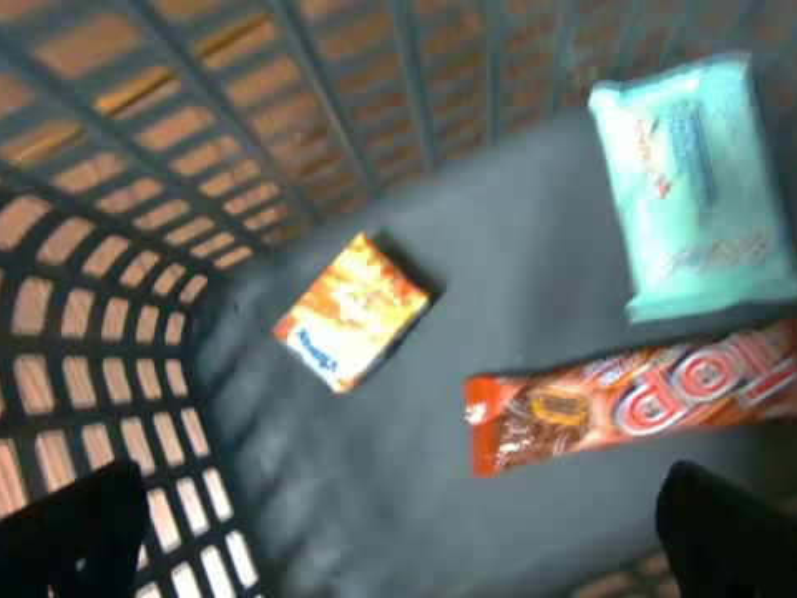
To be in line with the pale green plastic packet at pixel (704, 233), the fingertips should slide 15.8 centimetres to the right.
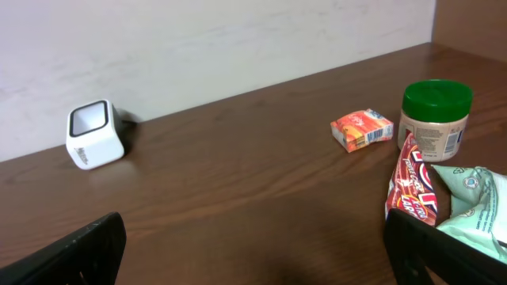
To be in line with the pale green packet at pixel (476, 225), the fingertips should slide 18.5 centimetres to the right.
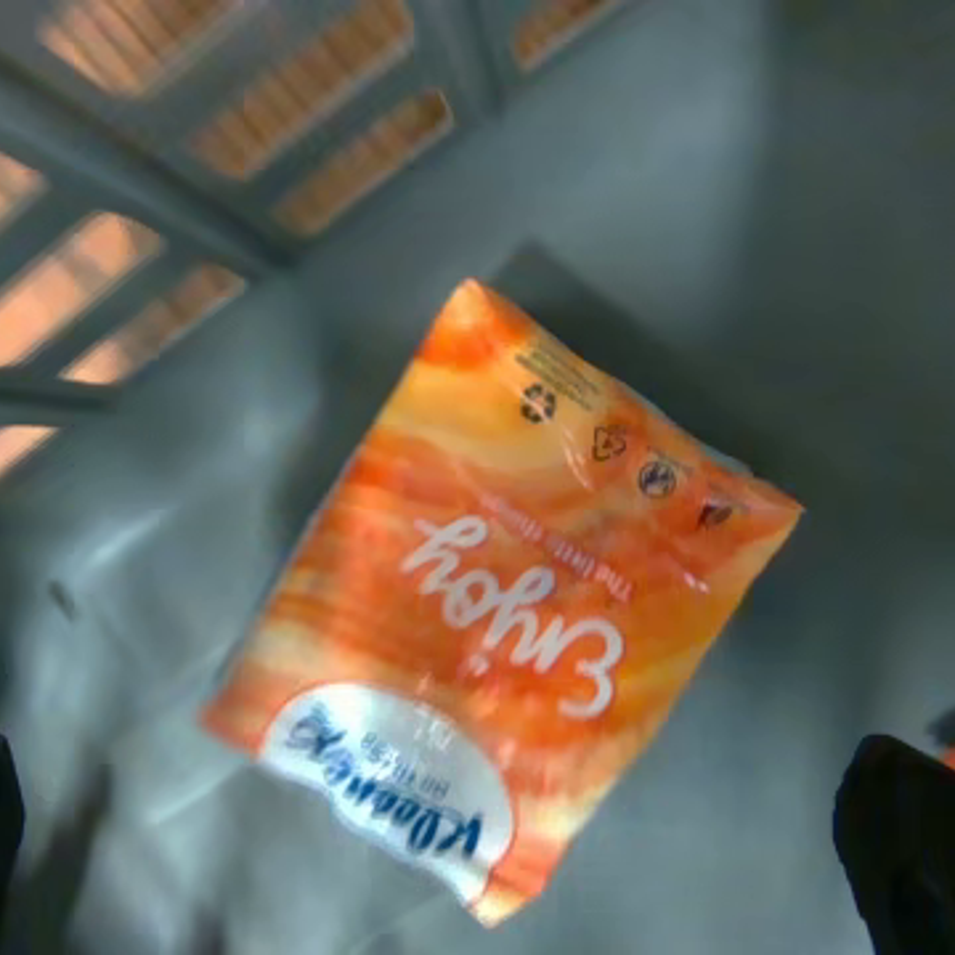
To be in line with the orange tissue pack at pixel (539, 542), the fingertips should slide 1.5 centimetres to the right.
